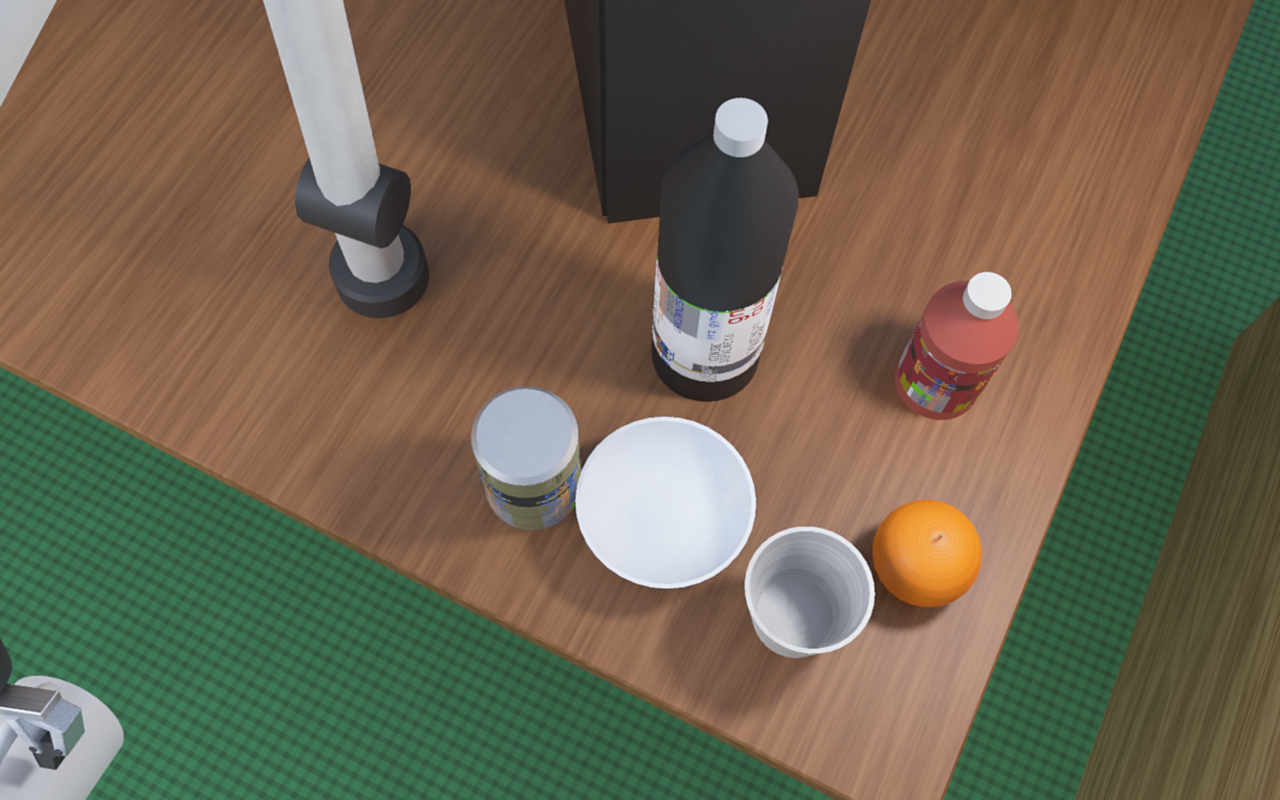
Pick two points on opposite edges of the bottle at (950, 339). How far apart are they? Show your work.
Real size ≈ 6.5 cm
Endpoints: (920, 319), (996, 369)
Apparent size = √((996 − 920)² + (369 − 319)²) = 91 px
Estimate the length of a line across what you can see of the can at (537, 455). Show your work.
Real size ≈ 7.0 cm
Endpoints: (480, 472), (578, 444)
Apparent size = √((578 − 480)² + (472 − 444)²) = 102 px
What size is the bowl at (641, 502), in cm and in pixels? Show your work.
Real size ≈ 13.2 cm
Endpoints: (576, 502), (755, 502)
Apparent size = 755 − 576 = 179 px
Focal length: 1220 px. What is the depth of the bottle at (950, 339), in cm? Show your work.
Depth = focal length × real size / apparent size = 1220 × 6.5 / 91 = 87.1 cm
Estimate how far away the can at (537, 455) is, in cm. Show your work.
Depth = focal length × real size / apparent size = 1220 × 7.0 / 102 = 83.7 cm
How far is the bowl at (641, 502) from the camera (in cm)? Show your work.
Depth = focal length × real size / apparent size = 1220 × 13.2 / 179 = 90.0 cm
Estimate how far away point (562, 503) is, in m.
0.896
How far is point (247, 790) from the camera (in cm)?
144.9
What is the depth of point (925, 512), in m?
0.872
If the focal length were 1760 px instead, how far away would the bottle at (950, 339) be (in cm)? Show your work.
Depth = focal length × real size / apparent size = 1760 × 6.5 / 91 = 125.7 cm
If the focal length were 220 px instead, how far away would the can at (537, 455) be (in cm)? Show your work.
Depth = focal length × real size / apparent size = 220 × 7.0 / 102 = 15.1 cm
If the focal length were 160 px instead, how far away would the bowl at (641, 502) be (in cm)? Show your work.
Depth = focal length × real size / apparent size = 160 × 13.2 / 179 = 11.8 cm
